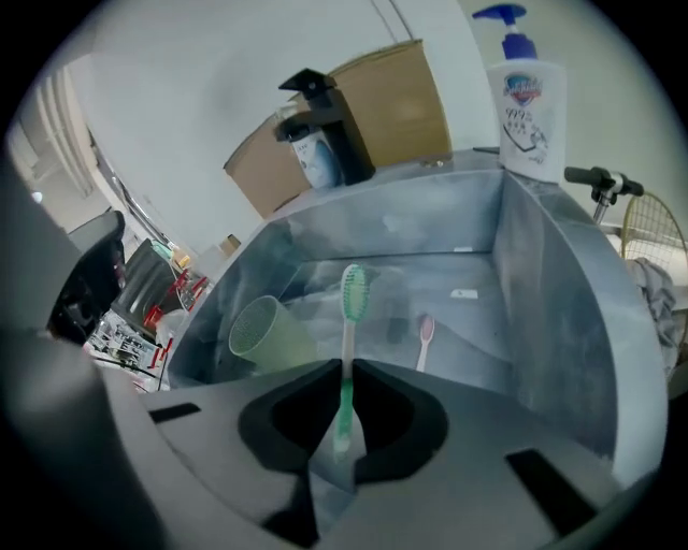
(1) Check if the surface at (341, 227) is closer to camera than the surface at (479, 347). (Y/N)
Solution: N
(2) Need the camera-distance difference: the surface at (300, 191) minus the surface at (414, 251).
Solution: The surface at (300, 191) sits 13.0 cm further back.
(3) Find the distance between the pale green cup and the camera.
Solution: About 16.4 cm.
(4) At which pixel can you see the pink toothbrush, and how far away, in centimetres?
Solution: (425, 341), 17.7 cm
